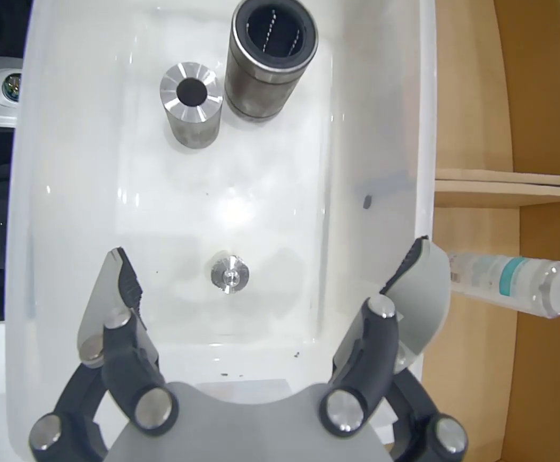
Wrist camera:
Q1. How far into the scene is the surface at 475,42, counting from the camera?
A1. 265 mm

Q2. How far back from the lens is the silver cylinder located at 191,105?
A2. 150 mm

Q3. Which is nearest the camera out of the surface at 422,189 and the surface at 345,135?
A3. the surface at 422,189

